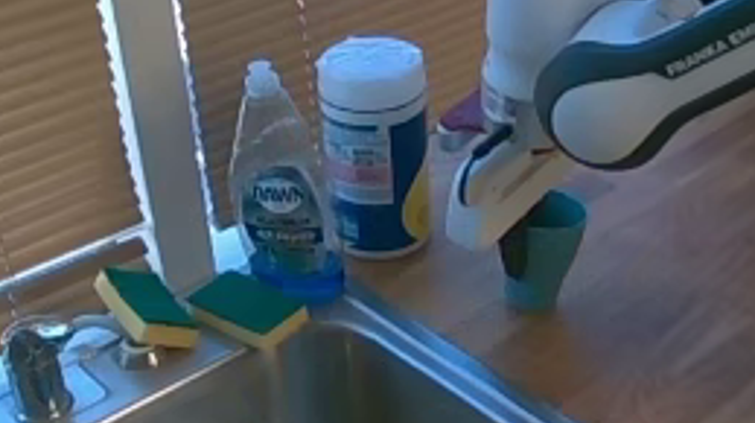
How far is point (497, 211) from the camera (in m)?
0.97
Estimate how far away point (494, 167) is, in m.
0.95
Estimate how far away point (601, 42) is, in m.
0.83
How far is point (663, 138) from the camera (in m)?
0.82
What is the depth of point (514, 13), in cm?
89.9
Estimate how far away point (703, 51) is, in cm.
77.5
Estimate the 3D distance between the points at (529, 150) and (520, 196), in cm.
4.6
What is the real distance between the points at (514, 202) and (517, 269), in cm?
11.5
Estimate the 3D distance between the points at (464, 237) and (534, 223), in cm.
12.1
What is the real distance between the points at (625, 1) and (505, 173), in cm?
17.2
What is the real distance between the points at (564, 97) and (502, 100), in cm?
13.4
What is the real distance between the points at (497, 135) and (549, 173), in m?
0.10
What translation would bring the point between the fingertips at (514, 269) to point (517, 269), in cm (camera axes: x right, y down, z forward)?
0.2, -0.1, -1.7
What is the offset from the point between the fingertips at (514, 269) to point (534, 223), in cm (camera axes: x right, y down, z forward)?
1.7, -4.5, -3.5
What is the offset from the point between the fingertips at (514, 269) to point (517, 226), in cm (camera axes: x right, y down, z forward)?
0.0, -4.4, -6.2
